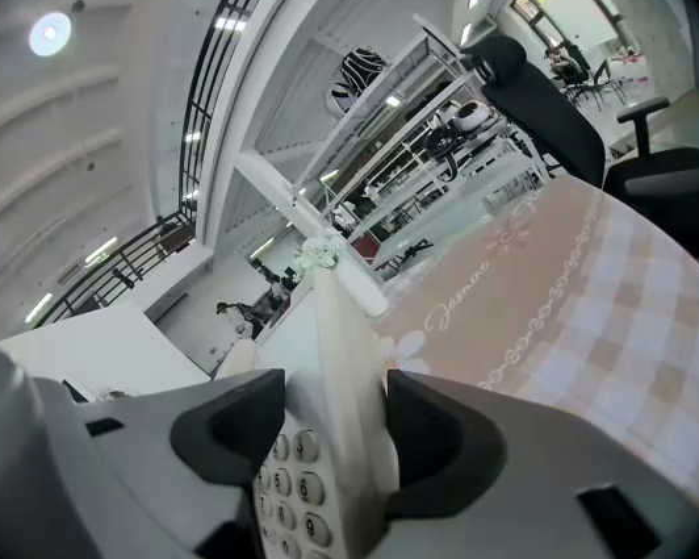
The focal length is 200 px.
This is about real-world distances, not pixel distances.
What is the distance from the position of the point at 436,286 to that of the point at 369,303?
0.540 feet

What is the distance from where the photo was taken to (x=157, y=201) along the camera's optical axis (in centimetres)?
361.2

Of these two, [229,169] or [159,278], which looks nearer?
[229,169]

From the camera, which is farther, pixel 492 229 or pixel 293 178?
pixel 293 178

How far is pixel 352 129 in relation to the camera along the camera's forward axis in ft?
5.492

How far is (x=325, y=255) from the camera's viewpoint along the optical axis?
411 millimetres

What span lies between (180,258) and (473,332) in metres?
4.374

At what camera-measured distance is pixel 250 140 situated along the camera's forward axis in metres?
1.728

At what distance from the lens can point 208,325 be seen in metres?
3.833

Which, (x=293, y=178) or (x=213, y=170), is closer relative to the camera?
(x=213, y=170)

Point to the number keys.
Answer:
[313,488]

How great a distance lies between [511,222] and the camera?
1.098 feet

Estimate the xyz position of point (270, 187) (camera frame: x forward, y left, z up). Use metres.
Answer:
(1.930, 0.856, 1.002)

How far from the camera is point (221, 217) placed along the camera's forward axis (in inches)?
104.09

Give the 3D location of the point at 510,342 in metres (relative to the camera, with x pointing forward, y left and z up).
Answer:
(0.201, -0.196, -0.077)

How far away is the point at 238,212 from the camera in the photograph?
352.3cm

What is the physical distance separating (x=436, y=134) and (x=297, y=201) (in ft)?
4.843

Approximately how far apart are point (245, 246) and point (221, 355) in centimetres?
276.1
